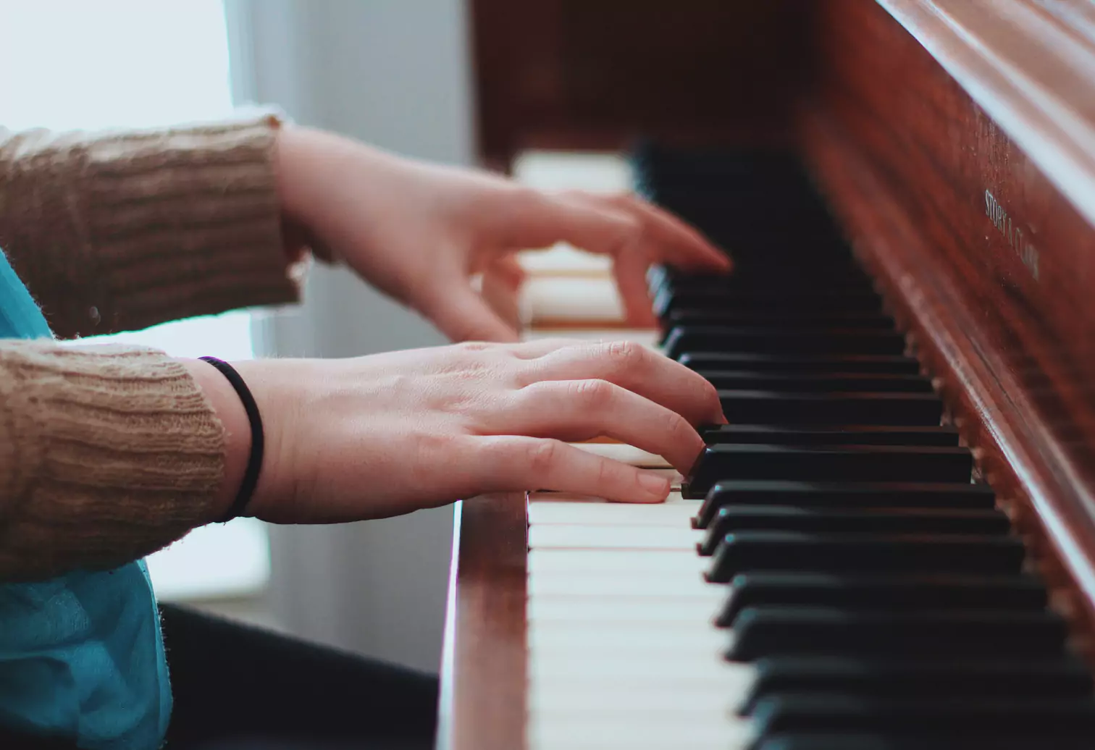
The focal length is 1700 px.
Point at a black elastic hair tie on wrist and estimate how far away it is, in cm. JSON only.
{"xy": [254, 436], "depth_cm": 50.8}
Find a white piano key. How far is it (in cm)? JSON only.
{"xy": [639, 671], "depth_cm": 43.8}
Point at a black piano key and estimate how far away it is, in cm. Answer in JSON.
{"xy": [894, 633], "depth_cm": 44.3}
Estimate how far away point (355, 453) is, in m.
0.510
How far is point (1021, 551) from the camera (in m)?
0.479
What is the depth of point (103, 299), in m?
0.657
